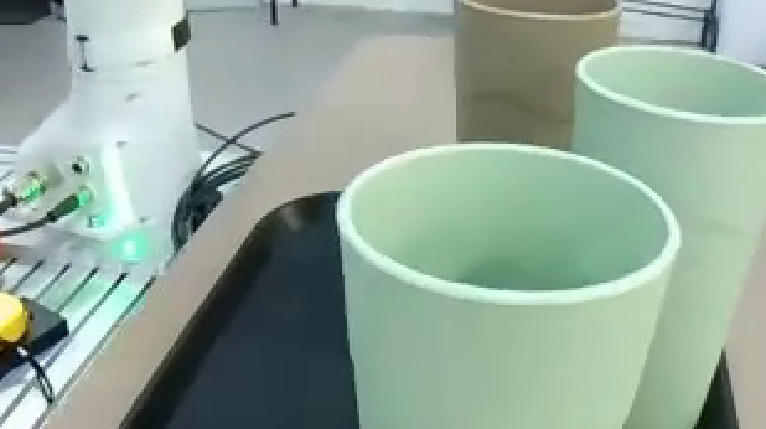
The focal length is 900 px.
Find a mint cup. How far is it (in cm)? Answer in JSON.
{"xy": [504, 264], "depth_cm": 27.3}
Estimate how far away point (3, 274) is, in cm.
76.1
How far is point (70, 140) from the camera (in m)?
0.774
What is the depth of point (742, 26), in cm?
369.4
